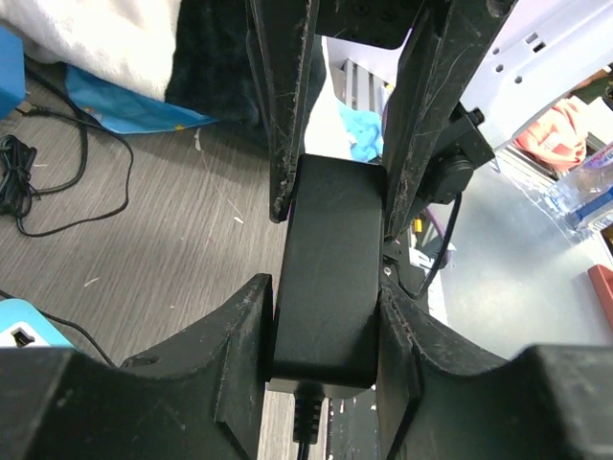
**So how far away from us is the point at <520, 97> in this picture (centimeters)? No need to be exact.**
Around 31 cm

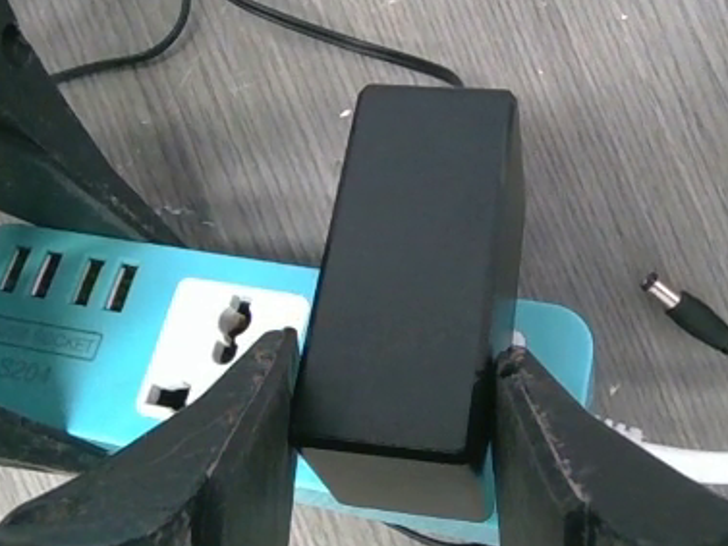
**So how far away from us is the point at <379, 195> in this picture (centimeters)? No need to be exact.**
Around 14 cm

